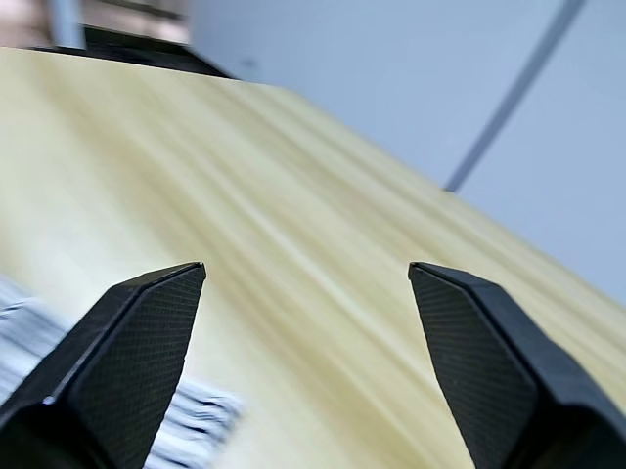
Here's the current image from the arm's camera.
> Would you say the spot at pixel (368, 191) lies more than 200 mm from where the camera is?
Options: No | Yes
Yes
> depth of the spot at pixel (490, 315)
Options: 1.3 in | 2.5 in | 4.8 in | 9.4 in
2.5 in
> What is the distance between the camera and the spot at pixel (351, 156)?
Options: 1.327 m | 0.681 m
0.681 m
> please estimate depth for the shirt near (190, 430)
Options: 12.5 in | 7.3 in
7.3 in
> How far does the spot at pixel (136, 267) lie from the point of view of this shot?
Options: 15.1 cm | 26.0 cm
26.0 cm
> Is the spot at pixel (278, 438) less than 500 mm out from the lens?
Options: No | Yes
Yes
